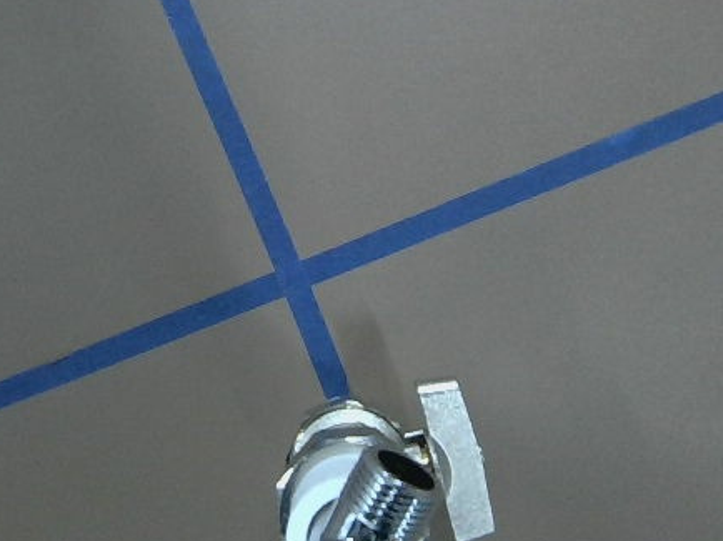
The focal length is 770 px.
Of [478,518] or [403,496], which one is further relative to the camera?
[478,518]

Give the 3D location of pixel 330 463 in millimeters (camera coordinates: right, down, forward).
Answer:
(-8, 48, 196)

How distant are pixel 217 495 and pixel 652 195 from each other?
0.190 meters

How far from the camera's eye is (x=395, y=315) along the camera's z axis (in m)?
0.282

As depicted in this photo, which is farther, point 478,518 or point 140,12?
point 140,12

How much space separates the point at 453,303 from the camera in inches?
11.07

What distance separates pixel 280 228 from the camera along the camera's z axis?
0.920 feet

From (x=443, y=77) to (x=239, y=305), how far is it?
0.112 metres

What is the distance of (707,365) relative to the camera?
0.281 metres

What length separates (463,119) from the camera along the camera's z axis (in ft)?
0.911

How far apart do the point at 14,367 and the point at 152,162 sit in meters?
0.094

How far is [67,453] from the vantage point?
28.6 cm

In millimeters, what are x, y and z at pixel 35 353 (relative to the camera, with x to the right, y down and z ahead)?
(-123, 32, 284)

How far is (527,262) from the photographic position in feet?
0.919

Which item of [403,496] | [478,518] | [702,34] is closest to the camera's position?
[403,496]

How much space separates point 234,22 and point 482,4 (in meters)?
0.090

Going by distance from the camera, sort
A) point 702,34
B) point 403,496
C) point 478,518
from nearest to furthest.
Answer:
point 403,496, point 478,518, point 702,34

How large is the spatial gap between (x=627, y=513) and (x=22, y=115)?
10.39 inches

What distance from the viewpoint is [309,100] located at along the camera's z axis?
27.8 centimetres

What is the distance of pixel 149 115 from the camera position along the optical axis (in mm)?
279

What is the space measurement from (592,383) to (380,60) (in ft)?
0.452

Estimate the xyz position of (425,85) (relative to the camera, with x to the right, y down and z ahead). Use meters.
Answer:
(0.023, -0.067, 0.277)

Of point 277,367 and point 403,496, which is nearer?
point 403,496
